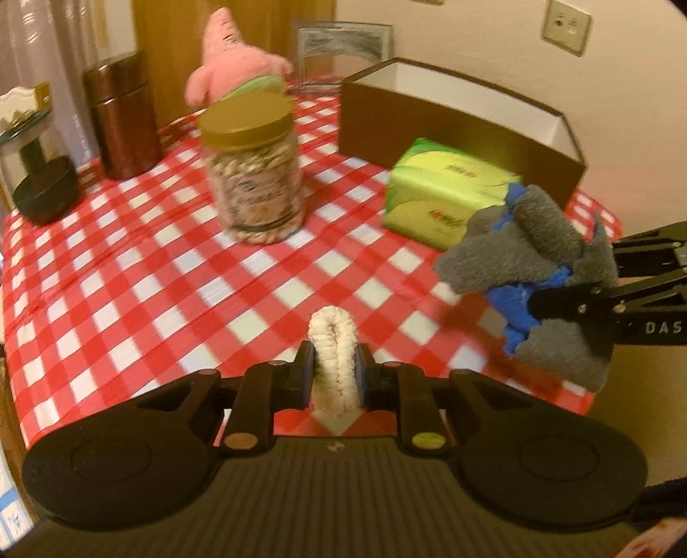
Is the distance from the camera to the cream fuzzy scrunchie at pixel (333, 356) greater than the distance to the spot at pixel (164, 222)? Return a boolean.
false
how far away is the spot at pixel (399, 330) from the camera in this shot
~280 mm
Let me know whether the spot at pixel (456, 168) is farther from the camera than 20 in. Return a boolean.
false
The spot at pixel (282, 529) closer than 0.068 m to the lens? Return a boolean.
true
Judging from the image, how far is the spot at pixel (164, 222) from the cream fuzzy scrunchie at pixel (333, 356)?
~316 mm
